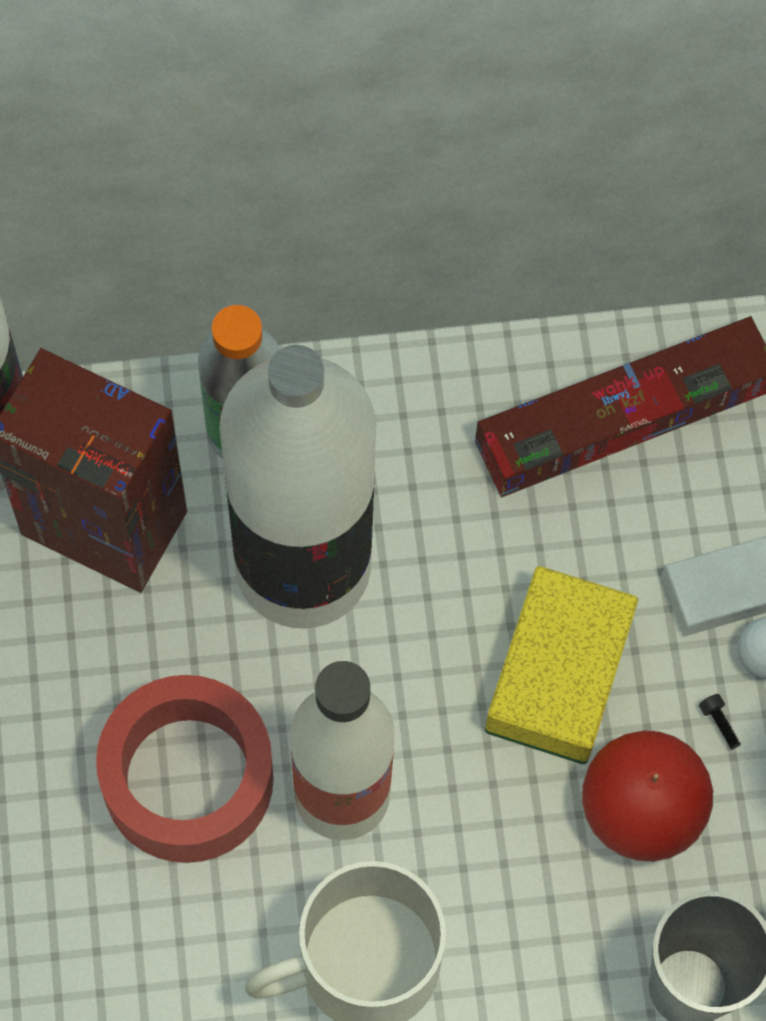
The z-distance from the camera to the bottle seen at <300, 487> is 1.43 m.
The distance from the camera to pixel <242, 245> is 2.01 m.
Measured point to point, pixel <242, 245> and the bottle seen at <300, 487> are 0.61 m apart.
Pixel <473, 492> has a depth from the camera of 1.69 m.
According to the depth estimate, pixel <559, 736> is 1.59 m from the camera.
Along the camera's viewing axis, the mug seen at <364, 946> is 1.58 m out.
